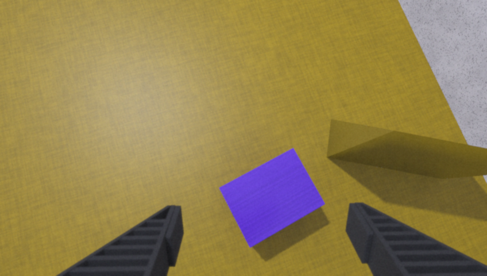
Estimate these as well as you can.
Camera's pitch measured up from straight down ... 12 degrees
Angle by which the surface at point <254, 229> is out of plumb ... 90 degrees
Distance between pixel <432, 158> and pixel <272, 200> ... 148 millimeters
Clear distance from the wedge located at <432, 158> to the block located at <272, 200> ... 46 millimeters
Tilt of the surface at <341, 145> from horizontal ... 90 degrees
